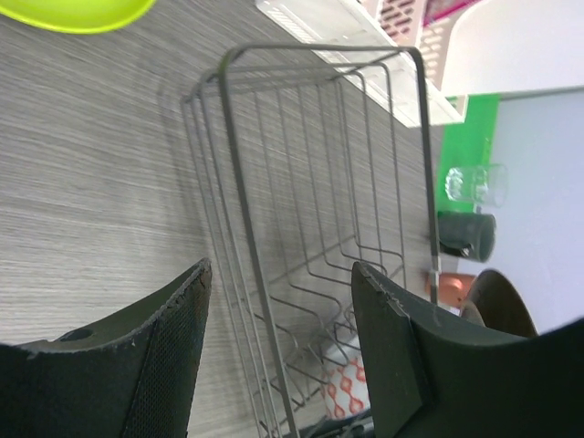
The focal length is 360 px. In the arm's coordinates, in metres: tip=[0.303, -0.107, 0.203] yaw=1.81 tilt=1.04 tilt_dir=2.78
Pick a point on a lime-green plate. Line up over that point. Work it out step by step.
Lime-green plate: pixel (59, 15)
Where the gripper would land: (121, 229)
Offset right in the image: about -0.044 m
Offset up in the image: about 0.137 m
Image right, in the arm's axes = (cos(yaw), sin(yaw)) = (cos(1.81), sin(1.81)) = (-0.237, 0.972)
Image up, in the arm's axes = (-sin(yaw), cos(yaw)) = (-0.972, -0.237)
Move = offset right * image right + offset up * image up = -0.044 * (-0.237, 0.972) + 0.137 * (-0.972, -0.237) = (-0.123, -0.075) m
Goal = tip + move = (0.303, -0.107) + (-0.123, -0.075) = (0.180, -0.182) m
Distance to move = sqrt((-0.123)^2 + (-0.075)^2) = 0.144 m
Lined up already (within 0.02 m)? 0.144 >= 0.02, so no
